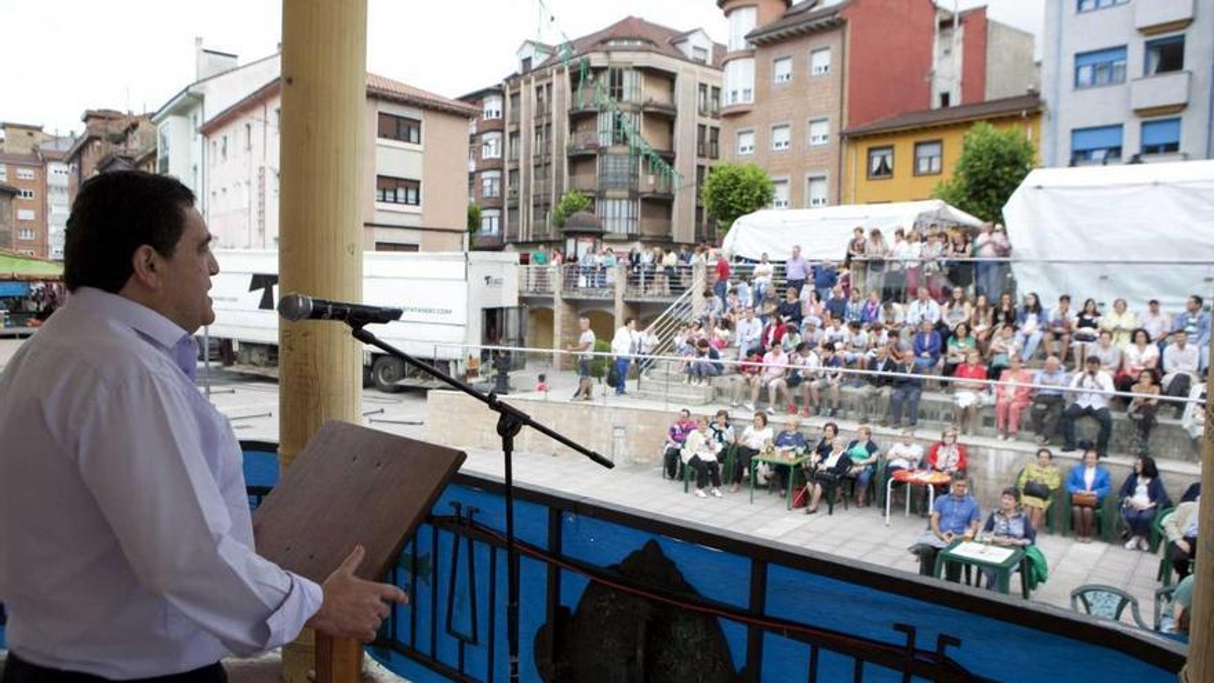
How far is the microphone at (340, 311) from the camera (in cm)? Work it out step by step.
Opposite edges: (277, 305), (402, 316)
Physical size across the view ≈ 32.4 cm
Size in pixels = √((402 - 277)² + (316 - 305)²) = 125 px
Focal length ≈ 880 px
Depth = focal length × physical size / size in pixels = 880 × 32.4 / 125 = 228.1 cm
